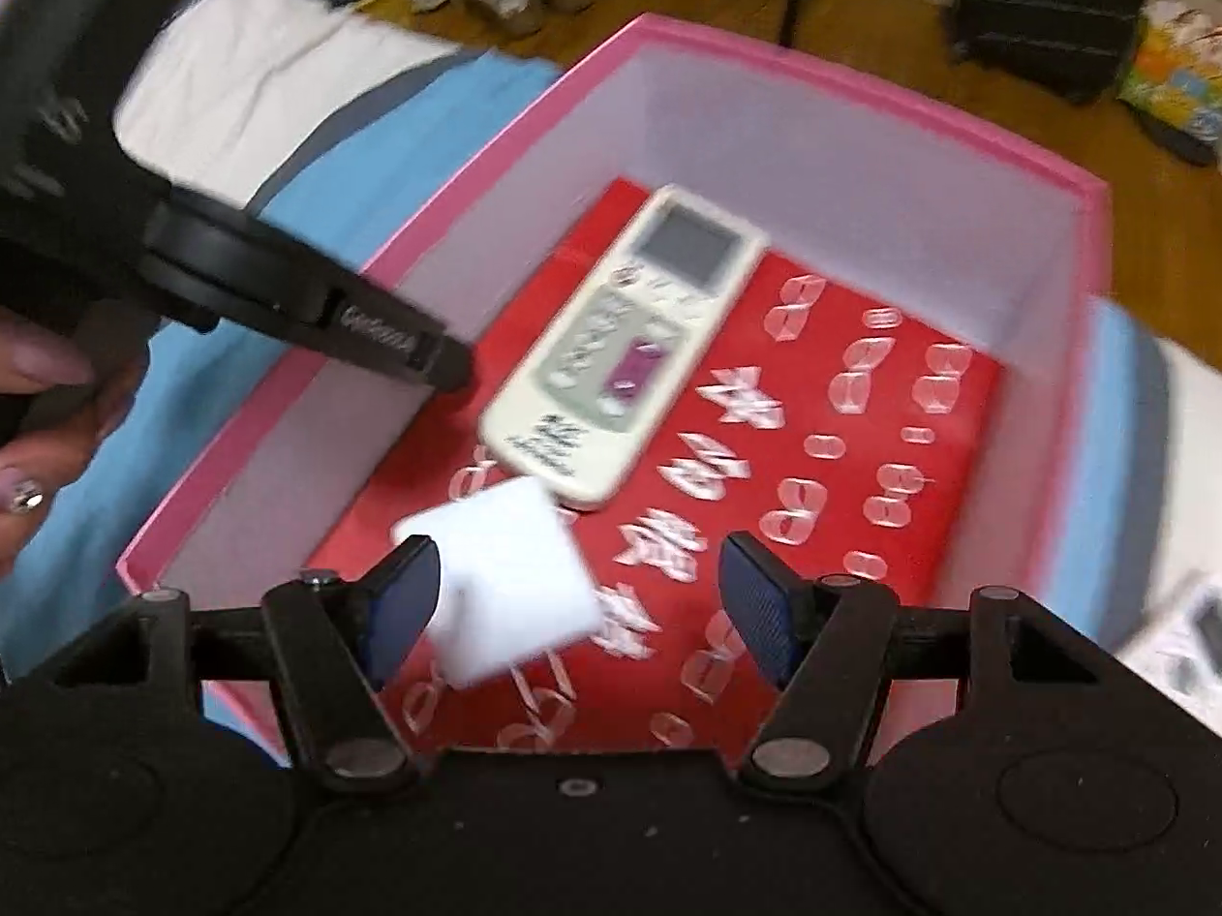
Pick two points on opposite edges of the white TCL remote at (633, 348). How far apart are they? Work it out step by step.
Real size ~ 5.5 cm
Endpoints: (566, 304), (685, 382)
Size in the image = sqrt((685 - 566)**2 + (382 - 304)**2) = 142 px
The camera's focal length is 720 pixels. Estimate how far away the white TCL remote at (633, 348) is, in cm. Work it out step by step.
Depth = focal length * real size / size in the image = 720 * 5.5 / 142 = 27.9 cm
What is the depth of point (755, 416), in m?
0.272
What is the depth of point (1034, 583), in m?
0.147
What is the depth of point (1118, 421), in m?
0.284
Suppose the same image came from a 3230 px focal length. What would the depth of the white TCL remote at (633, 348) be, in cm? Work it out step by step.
Depth = focal length * real size / size in the image = 3230 * 5.5 / 142 = 125.1 cm
